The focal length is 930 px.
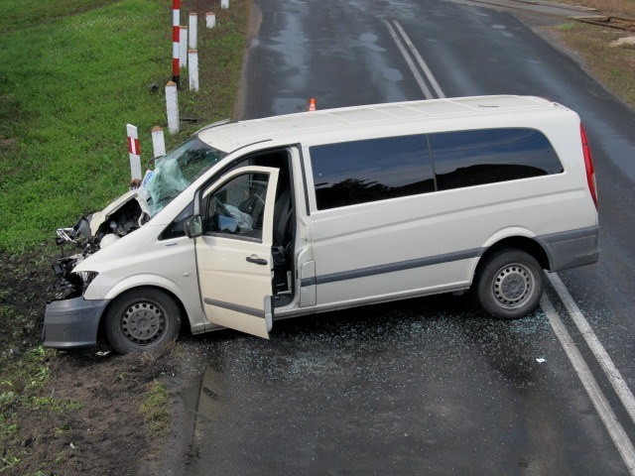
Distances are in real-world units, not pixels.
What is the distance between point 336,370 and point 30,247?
4.85 m

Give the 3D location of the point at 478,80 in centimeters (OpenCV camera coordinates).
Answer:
(332, -324, 1917)

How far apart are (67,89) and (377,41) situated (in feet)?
26.5

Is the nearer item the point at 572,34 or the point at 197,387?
the point at 197,387

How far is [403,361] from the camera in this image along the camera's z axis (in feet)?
27.2

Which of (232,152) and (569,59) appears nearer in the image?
(232,152)

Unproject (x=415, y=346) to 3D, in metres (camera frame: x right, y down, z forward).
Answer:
(0.90, 1.00, 8.56)

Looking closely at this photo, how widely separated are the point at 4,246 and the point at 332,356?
4.92 m

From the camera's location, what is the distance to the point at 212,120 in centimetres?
1574

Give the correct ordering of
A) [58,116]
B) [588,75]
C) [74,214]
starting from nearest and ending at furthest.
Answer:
[74,214]
[58,116]
[588,75]

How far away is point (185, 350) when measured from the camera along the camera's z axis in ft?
27.7

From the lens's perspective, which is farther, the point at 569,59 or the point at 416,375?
the point at 569,59

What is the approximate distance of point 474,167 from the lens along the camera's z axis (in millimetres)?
8719

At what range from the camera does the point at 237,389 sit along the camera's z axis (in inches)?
308

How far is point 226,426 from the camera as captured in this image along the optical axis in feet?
23.7

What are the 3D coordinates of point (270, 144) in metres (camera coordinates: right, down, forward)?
(-0.42, -0.84, 8.34)

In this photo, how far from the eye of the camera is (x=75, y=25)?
25.2m

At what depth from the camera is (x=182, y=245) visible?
829cm

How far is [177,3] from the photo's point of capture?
56.6 ft

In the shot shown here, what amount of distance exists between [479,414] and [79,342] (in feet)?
11.4

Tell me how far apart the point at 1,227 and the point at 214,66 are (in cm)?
858

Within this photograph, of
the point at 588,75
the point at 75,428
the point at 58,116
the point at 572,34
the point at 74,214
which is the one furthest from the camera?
the point at 572,34

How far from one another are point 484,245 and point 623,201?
4520mm
